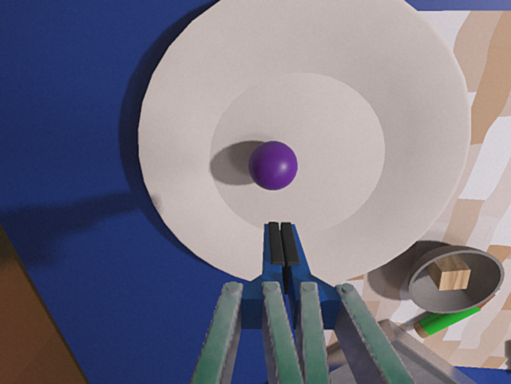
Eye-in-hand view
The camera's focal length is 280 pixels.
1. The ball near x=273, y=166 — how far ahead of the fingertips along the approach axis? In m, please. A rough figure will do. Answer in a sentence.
For the fingertips to be even with the ball near x=273, y=166, the arm must advance 0.06m.
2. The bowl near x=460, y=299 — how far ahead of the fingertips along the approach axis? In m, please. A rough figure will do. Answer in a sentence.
For the fingertips to be even with the bowl near x=460, y=299, the arm must advance 0.08m.
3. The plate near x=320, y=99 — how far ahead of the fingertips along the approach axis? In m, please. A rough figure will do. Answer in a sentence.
For the fingertips to be even with the plate near x=320, y=99, the arm must advance 0.10m.
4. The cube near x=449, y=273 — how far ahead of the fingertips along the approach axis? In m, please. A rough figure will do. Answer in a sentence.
For the fingertips to be even with the cube near x=449, y=273, the arm must advance 0.07m.
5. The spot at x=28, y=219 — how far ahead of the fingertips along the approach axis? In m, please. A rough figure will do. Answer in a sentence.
For the fingertips to be even with the spot at x=28, y=219, the arm must advance 0.13m.
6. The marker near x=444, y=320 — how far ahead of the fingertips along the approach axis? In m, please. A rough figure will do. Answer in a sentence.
For the fingertips to be even with the marker near x=444, y=320, the arm must advance 0.09m.
